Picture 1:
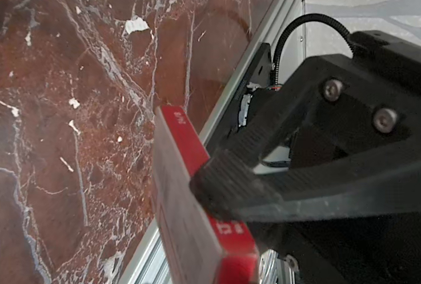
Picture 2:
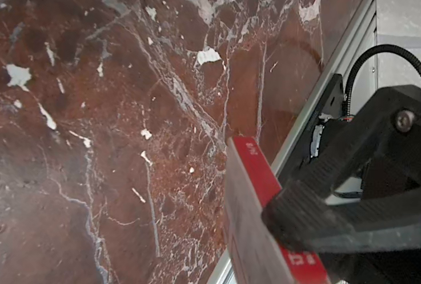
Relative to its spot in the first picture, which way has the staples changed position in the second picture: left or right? right
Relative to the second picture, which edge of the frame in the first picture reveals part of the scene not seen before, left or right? right
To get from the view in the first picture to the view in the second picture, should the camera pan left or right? left
